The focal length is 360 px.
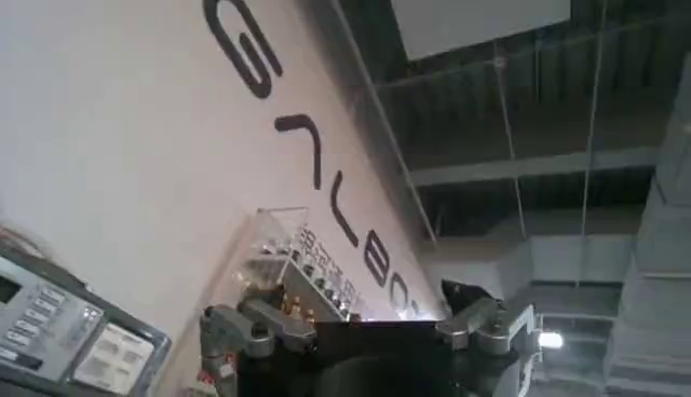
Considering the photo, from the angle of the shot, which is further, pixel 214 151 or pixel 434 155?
pixel 434 155

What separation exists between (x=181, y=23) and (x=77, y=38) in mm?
570

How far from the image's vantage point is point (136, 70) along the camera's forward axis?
5.372 feet

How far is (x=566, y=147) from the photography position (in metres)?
3.540

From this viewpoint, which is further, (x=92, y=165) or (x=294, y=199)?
(x=294, y=199)

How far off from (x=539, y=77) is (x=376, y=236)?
2.372m

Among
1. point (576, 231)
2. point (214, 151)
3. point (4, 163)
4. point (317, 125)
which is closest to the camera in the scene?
point (4, 163)

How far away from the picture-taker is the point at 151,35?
1721mm

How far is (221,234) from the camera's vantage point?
2006 millimetres

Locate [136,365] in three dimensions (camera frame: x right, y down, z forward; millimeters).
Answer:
(-375, 280, 622)

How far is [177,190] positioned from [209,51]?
847mm

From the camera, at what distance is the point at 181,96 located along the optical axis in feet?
6.048

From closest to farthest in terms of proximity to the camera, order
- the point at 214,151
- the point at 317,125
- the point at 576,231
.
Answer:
the point at 214,151
the point at 317,125
the point at 576,231

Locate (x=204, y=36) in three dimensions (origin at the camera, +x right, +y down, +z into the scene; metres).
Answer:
(-0.819, -0.954, 2.000)

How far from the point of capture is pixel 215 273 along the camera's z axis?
76.34 inches

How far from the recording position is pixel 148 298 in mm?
1606

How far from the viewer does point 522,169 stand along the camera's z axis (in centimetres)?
380.8

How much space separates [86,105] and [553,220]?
4787 millimetres

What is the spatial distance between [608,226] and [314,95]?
3678 mm

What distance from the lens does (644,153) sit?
3.215m

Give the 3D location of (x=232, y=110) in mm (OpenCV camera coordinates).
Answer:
(-707, -572, 2151)

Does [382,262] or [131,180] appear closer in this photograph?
[131,180]

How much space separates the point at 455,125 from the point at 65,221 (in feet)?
13.336
